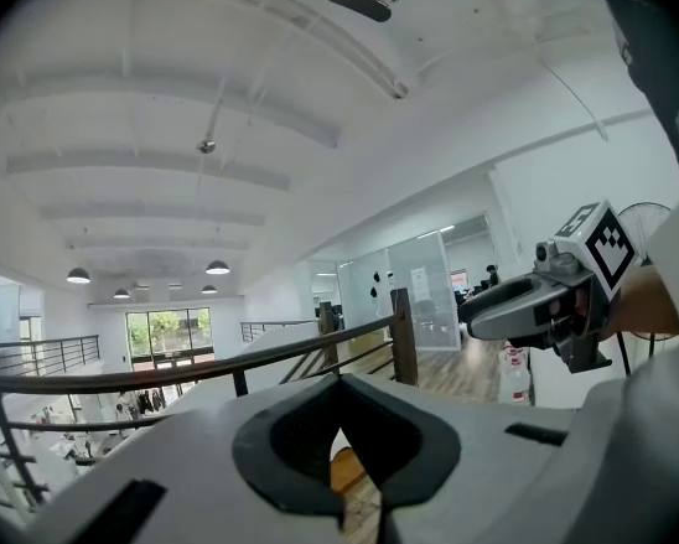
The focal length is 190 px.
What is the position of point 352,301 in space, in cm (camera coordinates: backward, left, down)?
(-517.6, -36.7, 83.3)

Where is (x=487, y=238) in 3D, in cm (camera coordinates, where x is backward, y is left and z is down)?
(-572.3, -531.4, -126.2)

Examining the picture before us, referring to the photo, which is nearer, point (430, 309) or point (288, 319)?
point (430, 309)

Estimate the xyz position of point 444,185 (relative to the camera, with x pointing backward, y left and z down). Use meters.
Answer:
(-1.725, -1.085, -0.912)

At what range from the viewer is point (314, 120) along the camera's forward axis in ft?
7.620

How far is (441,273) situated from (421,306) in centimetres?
83.6

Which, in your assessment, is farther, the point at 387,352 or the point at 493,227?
the point at 387,352

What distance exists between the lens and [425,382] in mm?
2253

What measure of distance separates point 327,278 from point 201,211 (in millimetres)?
3730

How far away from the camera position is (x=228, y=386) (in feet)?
5.412

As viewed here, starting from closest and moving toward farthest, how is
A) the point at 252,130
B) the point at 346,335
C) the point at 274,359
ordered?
the point at 274,359 → the point at 346,335 → the point at 252,130

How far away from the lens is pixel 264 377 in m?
2.058

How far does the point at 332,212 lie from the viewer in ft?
9.298

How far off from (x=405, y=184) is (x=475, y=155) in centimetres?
77.5

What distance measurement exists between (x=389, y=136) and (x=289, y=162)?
6.380ft

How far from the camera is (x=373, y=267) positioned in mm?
4773

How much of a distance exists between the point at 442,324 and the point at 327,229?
9.611ft

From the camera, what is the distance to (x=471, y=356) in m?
2.730

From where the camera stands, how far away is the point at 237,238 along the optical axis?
17.405 ft

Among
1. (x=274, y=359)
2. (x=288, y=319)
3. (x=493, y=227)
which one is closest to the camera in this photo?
(x=274, y=359)

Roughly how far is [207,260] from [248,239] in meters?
1.859

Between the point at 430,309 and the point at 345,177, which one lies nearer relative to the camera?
the point at 345,177

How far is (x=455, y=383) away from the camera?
6.550 ft
